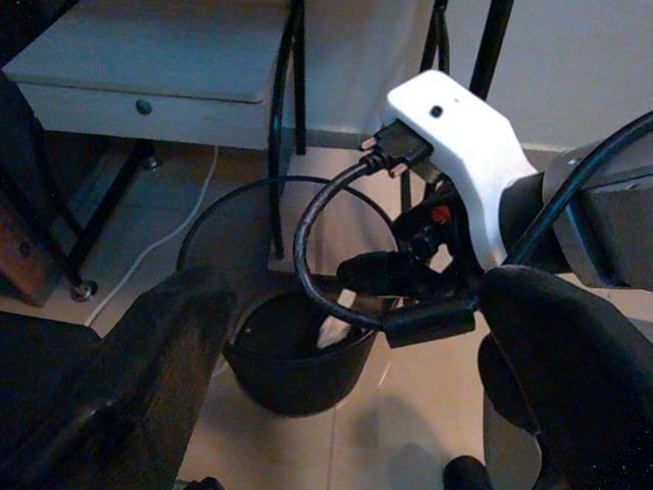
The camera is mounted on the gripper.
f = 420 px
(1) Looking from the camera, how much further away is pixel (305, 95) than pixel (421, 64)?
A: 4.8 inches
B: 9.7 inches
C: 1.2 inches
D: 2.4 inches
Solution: A
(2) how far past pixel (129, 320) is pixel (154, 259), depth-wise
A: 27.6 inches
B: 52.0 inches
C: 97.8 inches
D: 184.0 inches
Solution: A
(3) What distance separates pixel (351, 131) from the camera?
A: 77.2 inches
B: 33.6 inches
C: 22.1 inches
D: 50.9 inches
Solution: B
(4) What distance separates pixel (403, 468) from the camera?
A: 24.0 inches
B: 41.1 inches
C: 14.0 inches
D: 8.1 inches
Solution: A
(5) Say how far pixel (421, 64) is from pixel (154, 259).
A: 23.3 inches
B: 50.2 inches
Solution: A
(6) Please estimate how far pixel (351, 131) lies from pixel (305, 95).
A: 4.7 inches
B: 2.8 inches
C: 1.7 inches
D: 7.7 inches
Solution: A
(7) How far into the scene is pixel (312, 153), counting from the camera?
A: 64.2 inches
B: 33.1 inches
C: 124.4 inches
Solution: B
